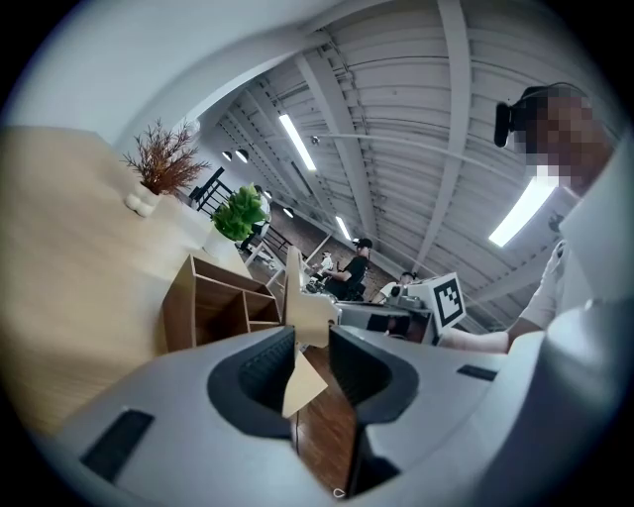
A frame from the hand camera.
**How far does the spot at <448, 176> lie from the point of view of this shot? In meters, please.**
1.212 meters

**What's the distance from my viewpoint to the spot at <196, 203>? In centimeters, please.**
293.4 centimeters

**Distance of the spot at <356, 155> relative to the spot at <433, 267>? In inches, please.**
132.7 inches

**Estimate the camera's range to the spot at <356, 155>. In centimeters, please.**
217.4 centimeters

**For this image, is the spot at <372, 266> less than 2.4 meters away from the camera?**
no

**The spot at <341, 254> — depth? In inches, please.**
173.4 inches

